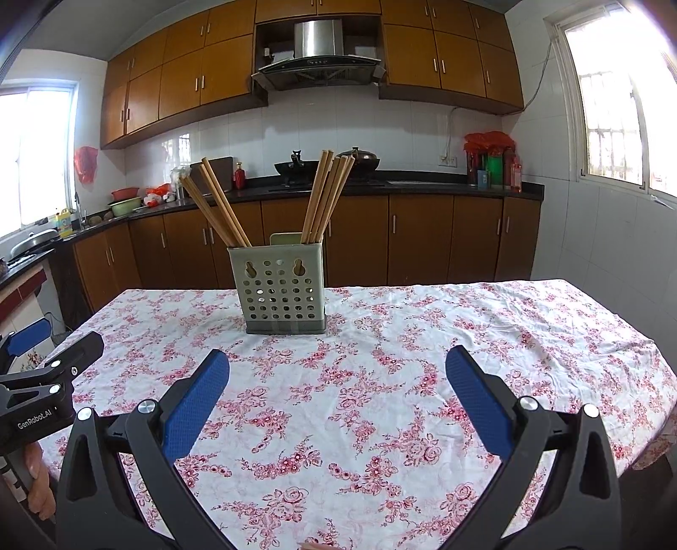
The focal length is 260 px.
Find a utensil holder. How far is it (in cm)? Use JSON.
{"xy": [280, 277], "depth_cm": 35.5}
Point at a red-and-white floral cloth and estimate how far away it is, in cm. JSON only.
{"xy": [339, 438], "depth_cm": 21.9}
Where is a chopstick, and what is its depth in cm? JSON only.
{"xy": [219, 195], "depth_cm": 29.2}
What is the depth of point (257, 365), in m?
0.32
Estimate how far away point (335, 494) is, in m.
0.16
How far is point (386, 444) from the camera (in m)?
0.21
